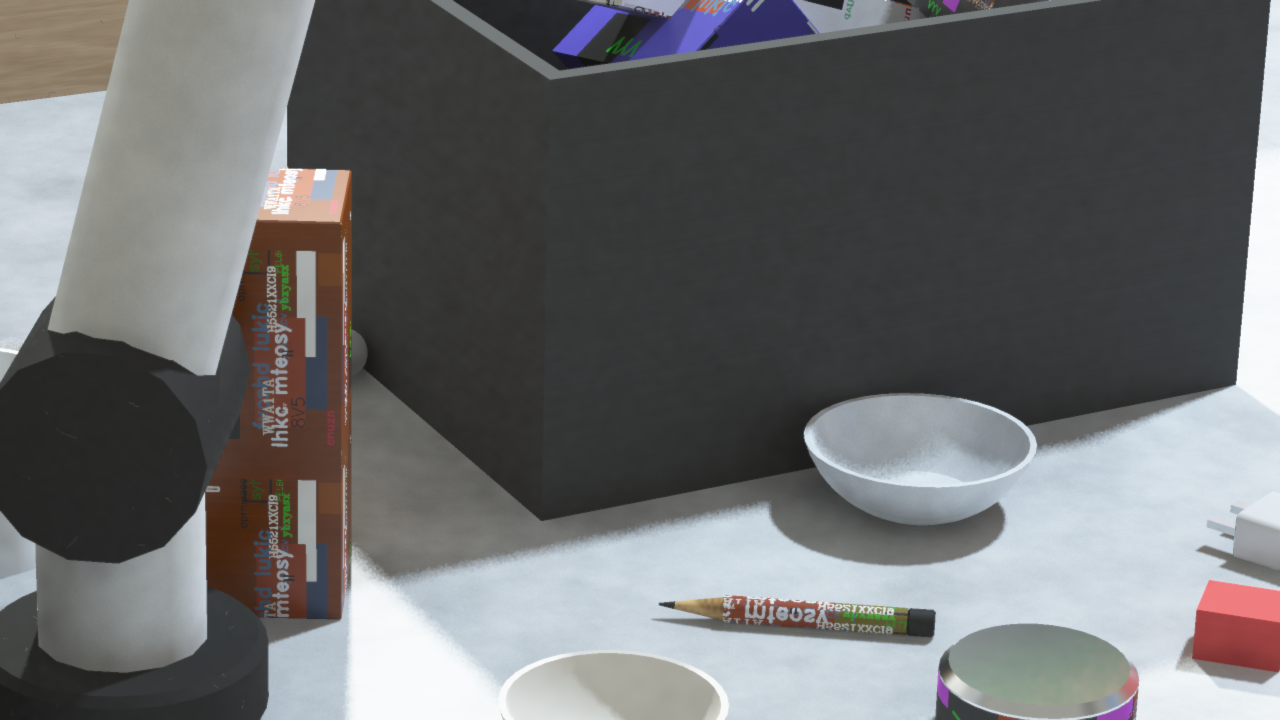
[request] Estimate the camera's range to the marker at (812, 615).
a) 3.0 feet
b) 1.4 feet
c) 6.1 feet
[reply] c)
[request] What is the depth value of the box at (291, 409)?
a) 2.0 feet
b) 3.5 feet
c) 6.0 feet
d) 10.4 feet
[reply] c)
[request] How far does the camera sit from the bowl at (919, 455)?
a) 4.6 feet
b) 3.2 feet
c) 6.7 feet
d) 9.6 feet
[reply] c)
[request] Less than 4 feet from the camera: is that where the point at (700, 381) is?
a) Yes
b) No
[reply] b)
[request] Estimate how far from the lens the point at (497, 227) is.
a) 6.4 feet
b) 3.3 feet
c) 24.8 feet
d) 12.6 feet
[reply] a)
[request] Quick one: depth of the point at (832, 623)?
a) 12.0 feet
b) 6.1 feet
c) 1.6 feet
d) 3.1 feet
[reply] b)
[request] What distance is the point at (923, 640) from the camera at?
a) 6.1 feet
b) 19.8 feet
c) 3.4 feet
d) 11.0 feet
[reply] a)
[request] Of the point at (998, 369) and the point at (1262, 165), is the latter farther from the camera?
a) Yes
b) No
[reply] a)
